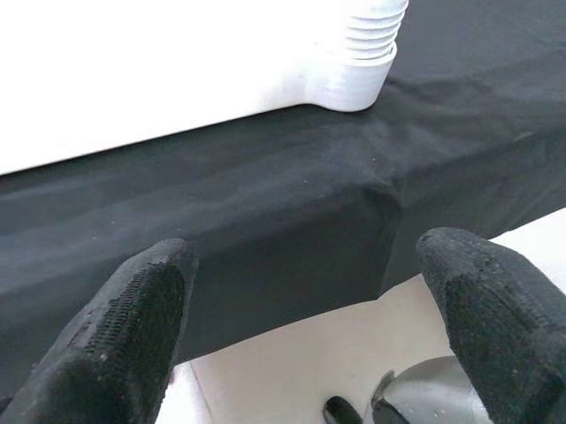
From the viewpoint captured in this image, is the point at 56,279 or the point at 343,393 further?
the point at 343,393

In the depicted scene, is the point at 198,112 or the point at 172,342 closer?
the point at 172,342

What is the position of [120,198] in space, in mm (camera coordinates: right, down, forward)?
(-89, -8, 190)

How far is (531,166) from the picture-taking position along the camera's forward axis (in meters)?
0.234

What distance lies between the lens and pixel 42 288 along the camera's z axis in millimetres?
161

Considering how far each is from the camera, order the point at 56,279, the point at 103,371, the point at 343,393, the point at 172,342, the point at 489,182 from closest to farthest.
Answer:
the point at 103,371
the point at 172,342
the point at 56,279
the point at 489,182
the point at 343,393

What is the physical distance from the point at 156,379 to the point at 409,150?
0.195 metres

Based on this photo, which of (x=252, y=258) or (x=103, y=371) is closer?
(x=103, y=371)

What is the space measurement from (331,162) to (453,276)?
14.0 centimetres

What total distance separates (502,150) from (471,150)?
0.074ft

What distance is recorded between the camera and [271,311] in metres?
0.229

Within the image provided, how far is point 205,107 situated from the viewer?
0.662 feet

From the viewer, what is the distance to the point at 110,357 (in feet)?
0.193

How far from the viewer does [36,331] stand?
165 mm

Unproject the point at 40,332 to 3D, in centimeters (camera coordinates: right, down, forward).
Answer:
(-11.6, 5.7, 16.6)

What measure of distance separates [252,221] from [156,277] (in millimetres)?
114

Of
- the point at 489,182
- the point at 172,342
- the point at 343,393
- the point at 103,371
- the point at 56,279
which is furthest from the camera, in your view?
the point at 343,393

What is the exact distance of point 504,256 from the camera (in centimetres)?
7.4

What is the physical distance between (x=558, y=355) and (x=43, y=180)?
0.229 m

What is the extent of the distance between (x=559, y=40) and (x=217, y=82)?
30.1 cm

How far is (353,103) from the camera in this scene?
23.2cm

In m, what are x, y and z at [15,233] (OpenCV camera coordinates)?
(-0.133, 0.010, 0.173)

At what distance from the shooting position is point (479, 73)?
261mm
